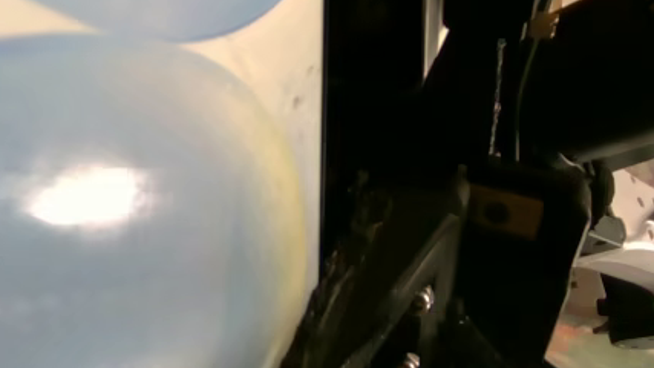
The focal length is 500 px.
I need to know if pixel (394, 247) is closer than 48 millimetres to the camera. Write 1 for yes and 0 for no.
0

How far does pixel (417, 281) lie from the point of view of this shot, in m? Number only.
0.10

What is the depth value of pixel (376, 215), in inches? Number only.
4

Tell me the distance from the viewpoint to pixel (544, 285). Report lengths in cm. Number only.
13

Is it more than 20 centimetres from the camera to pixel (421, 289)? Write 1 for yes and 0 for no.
0

